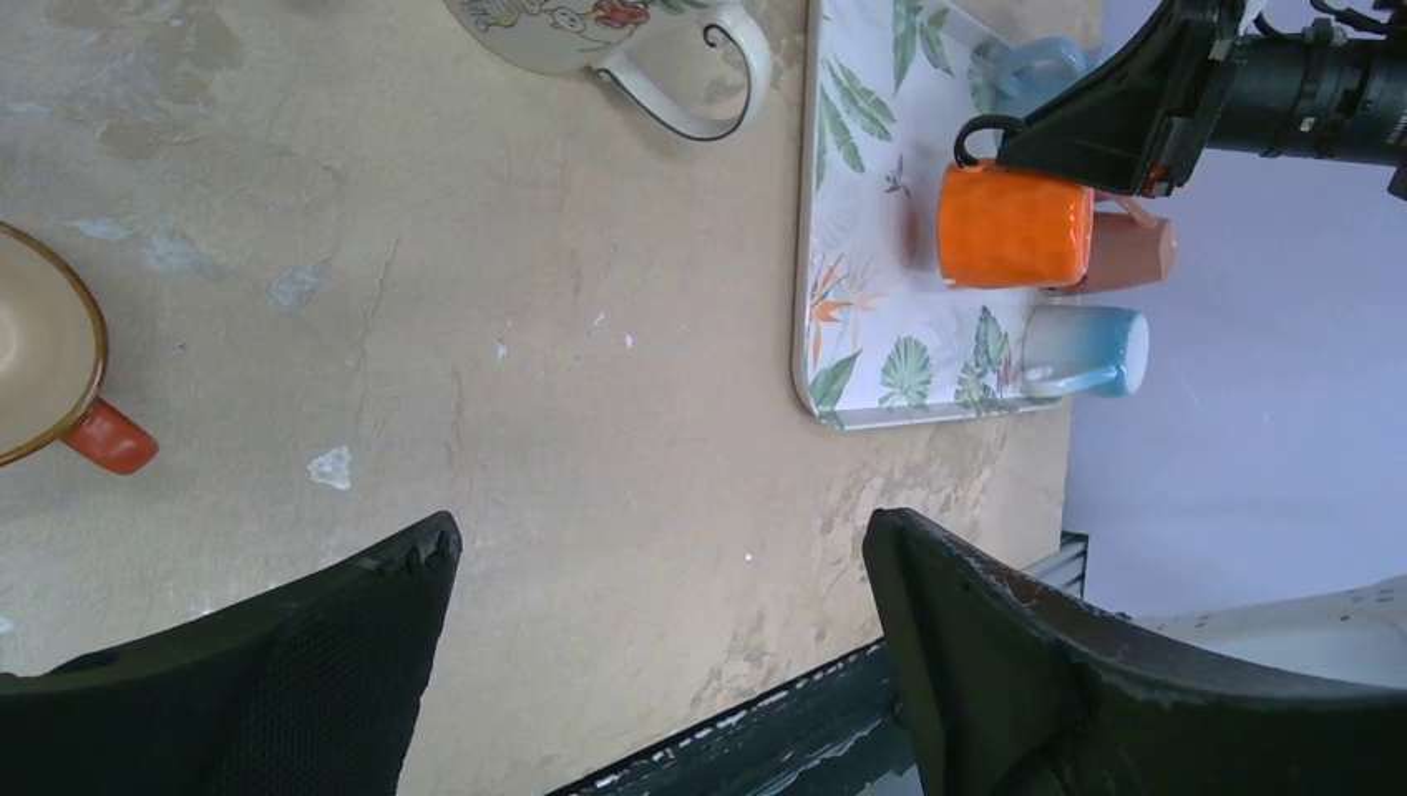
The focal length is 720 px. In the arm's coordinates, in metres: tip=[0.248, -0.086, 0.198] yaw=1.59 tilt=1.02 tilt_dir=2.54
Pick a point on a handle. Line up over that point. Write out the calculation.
Handle: at (105, 435)
Going straight down, the gripper lands at: (370, 442)
Gap right in the image: about -0.084 m
Gap up in the image: about 0.013 m
Image right, in the arm's axes = (cos(yaw), sin(yaw)) = (cos(1.59), sin(1.59)) = (-0.019, 1.000)
Image up, in the arm's axes = (-sin(yaw), cos(yaw)) = (-1.000, -0.019)
Move = gap right * image right + gap up * image up = -0.084 * (-0.019, 1.000) + 0.013 * (-1.000, -0.019) = (-0.011, -0.084) m
Target = tip + move = (0.248, -0.086) + (-0.011, -0.084) = (0.237, -0.170) m
Distance to move = sqrt((-0.011)^2 + (-0.084)^2) = 0.085 m
Lined up already (within 0.02 m)? 0.085 >= 0.02, so no
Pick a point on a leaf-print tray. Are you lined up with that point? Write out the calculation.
Leaf-print tray: at (906, 344)
Going straight down, the gripper lands at: (370, 442)
Gap right in the image: about 0.383 m
Gap up in the image: about 0.046 m
Image right, in the arm's axes = (cos(yaw), sin(yaw)) = (cos(1.59), sin(1.59)) = (-0.019, 1.000)
Image up, in the arm's axes = (-sin(yaw), cos(yaw)) = (-1.000, -0.019)
Move = gap right * image right + gap up * image up = 0.383 * (-0.019, 1.000) + 0.046 * (-1.000, -0.019) = (-0.053, 0.382) m
Target = tip + move = (0.248, -0.086) + (-0.053, 0.382) = (0.195, 0.296) m
Distance to move = sqrt((-0.053)^2 + 0.382^2) = 0.386 m
Lined up (within 0.02 m)? 0.386 >= 0.02, so no
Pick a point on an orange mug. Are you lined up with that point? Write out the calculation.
Orange mug: at (1012, 214)
Going straight down, the gripper lands at: (370, 442)
Gap right in the image: about 0.348 m
Gap up in the image: about 0.125 m
Image right, in the arm's axes = (cos(yaw), sin(yaw)) = (cos(1.59), sin(1.59)) = (-0.019, 1.000)
Image up, in the arm's axes = (-sin(yaw), cos(yaw)) = (-1.000, -0.019)
Move = gap right * image right + gap up * image up = 0.348 * (-0.019, 1.000) + 0.125 * (-1.000, -0.019) = (-0.132, 0.346) m
Target = tip + move = (0.248, -0.086) + (-0.132, 0.346) = (0.116, 0.260) m
Distance to move = sqrt((-0.132)^2 + 0.346^2) = 0.370 m
Lined up (within 0.02 m)? 0.370 >= 0.02, so no
